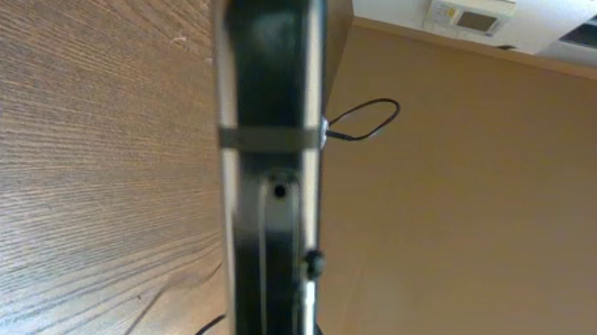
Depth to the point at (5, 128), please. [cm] 15.1cm
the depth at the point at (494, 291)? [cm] 84.7cm
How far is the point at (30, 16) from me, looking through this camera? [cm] 15.0cm
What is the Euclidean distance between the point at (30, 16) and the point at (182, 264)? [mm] 250mm
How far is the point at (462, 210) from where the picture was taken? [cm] 86.7cm
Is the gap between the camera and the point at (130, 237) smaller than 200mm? No
